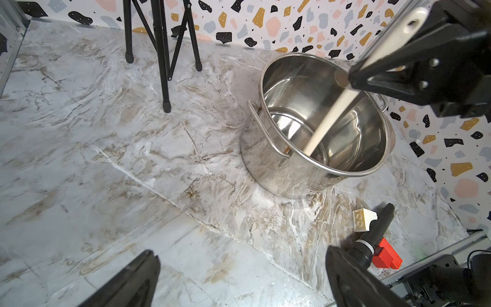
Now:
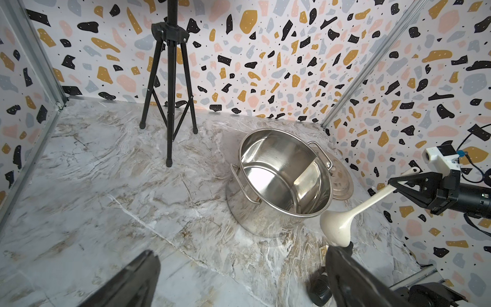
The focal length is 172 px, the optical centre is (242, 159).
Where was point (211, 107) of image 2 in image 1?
[218, 36]
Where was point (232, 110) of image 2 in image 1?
[246, 41]
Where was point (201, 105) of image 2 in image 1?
[205, 33]
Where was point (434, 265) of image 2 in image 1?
[484, 231]
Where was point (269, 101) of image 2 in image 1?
[295, 27]
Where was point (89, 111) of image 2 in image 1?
[58, 38]
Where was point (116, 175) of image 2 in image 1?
[101, 122]
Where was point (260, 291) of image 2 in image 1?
[283, 259]
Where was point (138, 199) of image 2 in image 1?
[131, 152]
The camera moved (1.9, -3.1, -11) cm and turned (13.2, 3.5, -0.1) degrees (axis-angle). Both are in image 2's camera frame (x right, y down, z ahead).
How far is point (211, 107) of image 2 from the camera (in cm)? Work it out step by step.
Same point in image 1: (218, 36)
Lens distortion: small, but non-square pixels can throw off triangulation
Estimated depth ≈ 76.7 cm
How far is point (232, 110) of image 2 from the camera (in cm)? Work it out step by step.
Same point in image 1: (246, 41)
Lens distortion: small, but non-square pixels can throw off triangulation
Estimated depth ≈ 81.0 cm
